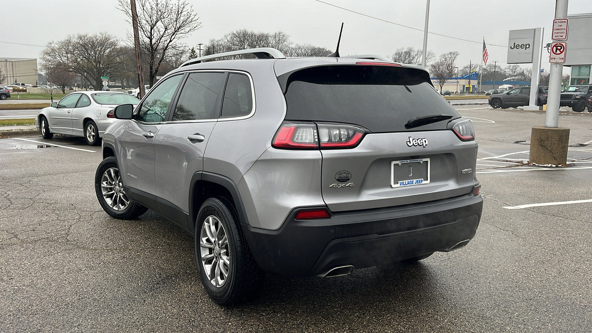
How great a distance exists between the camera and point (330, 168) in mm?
2727

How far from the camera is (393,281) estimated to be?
148 inches

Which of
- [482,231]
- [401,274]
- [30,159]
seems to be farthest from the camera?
[30,159]

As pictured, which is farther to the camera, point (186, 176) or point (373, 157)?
point (186, 176)

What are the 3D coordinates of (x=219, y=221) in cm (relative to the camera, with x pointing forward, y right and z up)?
(322, -53, -38)

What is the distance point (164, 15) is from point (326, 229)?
826 inches

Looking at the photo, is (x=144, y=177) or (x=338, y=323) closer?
(x=338, y=323)

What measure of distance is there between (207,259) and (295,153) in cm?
125

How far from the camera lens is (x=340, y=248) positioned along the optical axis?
273 cm

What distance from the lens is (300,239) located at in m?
2.72

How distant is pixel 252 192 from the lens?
9.43 ft

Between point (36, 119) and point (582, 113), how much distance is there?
32.1 meters

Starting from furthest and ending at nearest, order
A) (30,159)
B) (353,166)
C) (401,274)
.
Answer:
(30,159), (401,274), (353,166)

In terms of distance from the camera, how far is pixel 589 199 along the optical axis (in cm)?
679

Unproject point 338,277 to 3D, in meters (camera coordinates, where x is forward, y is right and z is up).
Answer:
(3.88, 0.35, -0.93)

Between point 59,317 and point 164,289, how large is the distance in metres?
0.74

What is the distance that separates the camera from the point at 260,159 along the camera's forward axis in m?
2.84

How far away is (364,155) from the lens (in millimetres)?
2805

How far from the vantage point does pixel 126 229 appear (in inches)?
201

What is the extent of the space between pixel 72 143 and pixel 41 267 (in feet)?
35.0

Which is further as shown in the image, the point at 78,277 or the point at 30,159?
the point at 30,159

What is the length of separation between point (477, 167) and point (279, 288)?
7.50m

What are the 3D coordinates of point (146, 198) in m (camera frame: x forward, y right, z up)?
(4.47, -1.44, -0.31)
